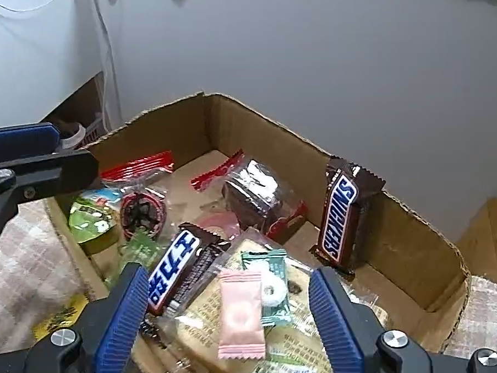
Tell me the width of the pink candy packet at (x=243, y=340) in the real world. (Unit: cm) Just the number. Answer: 2.0
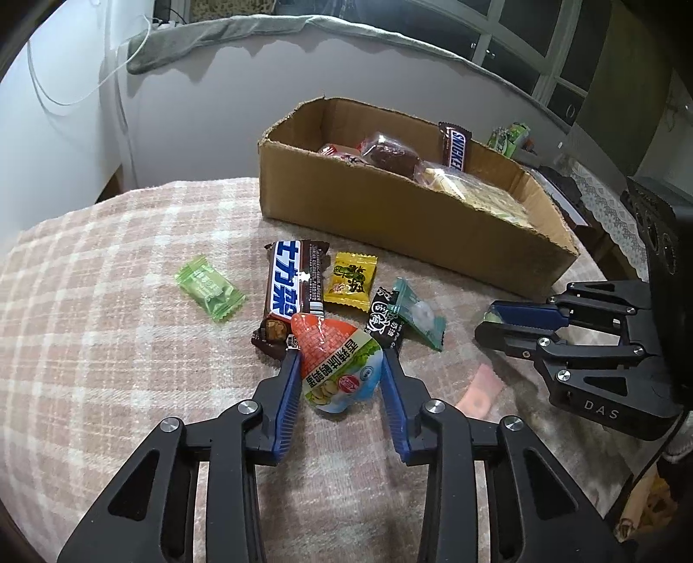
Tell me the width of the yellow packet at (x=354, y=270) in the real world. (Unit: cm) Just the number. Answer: 2.5
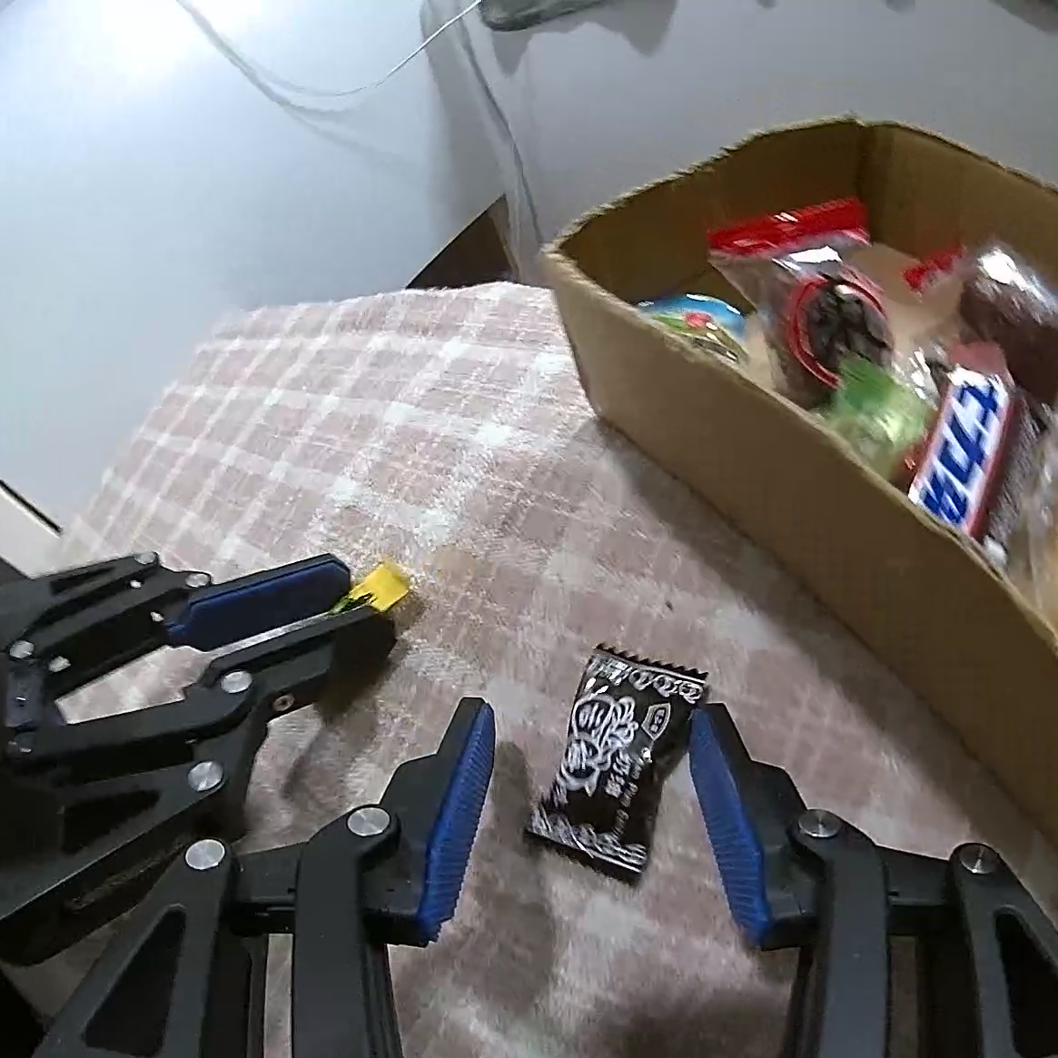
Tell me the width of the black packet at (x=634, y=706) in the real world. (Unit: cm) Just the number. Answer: 2.3
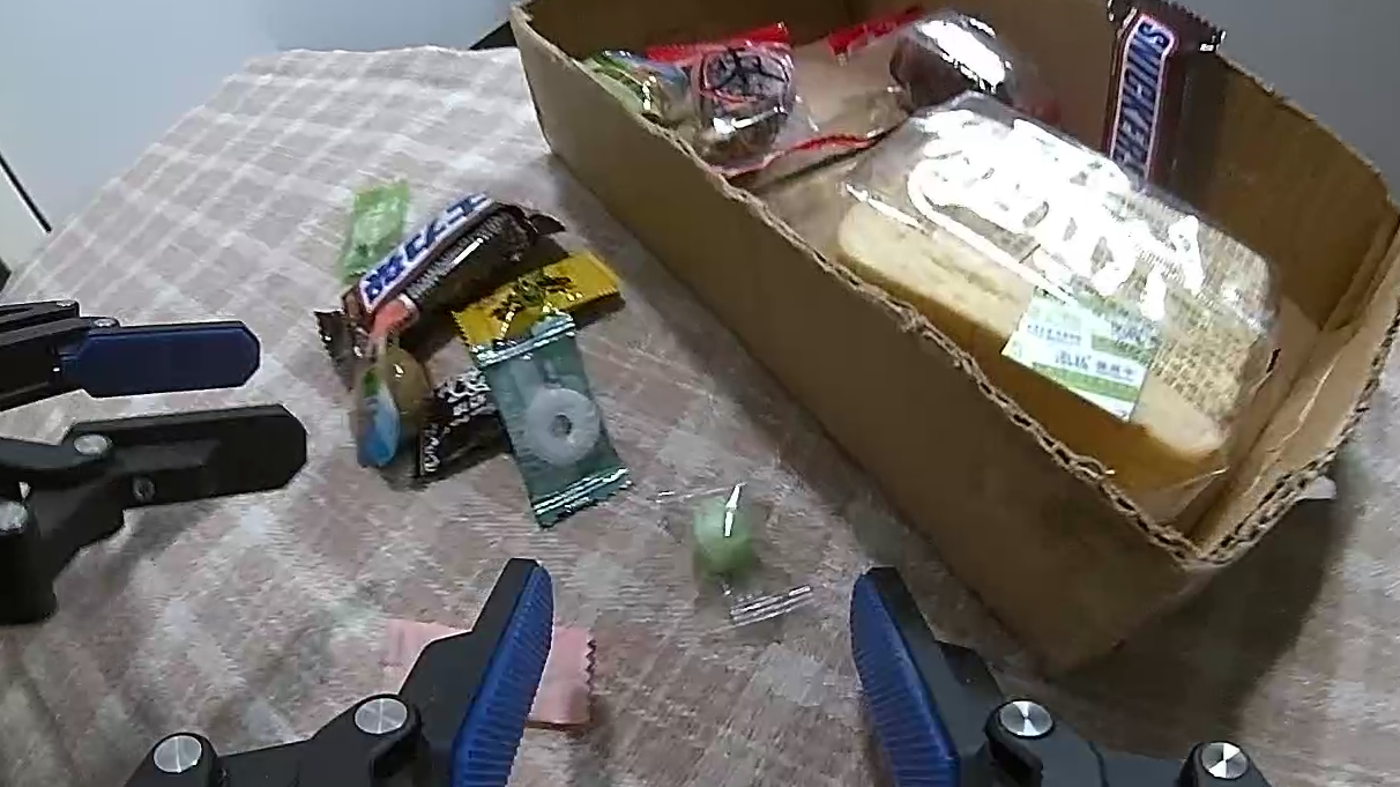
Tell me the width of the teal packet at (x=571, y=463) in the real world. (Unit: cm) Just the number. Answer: 2.3
